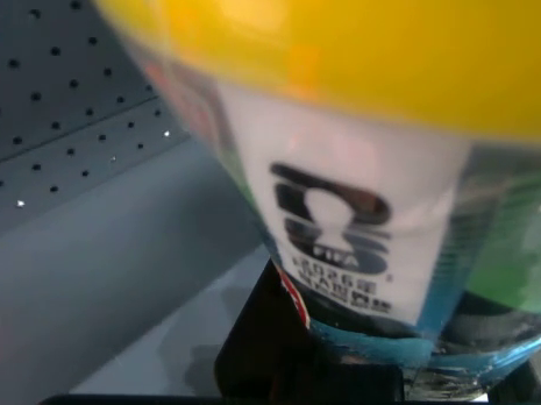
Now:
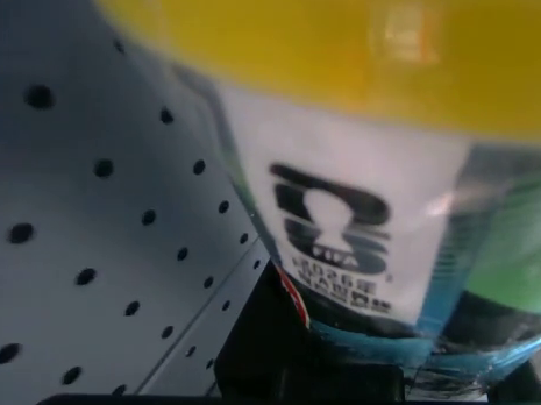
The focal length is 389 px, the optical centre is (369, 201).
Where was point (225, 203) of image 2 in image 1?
hidden
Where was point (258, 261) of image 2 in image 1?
hidden
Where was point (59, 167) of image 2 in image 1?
out of view
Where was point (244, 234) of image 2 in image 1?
hidden
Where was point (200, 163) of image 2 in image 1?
hidden
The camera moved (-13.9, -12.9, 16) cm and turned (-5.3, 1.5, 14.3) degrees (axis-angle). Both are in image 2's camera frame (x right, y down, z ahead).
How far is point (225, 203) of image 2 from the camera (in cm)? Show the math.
Same point in image 1: hidden, so can't triangulate
Depth by eye ≈ 16.4 cm
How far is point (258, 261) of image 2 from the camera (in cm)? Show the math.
Same point in image 1: hidden, so can't triangulate
Depth by eye ≈ 20.6 cm
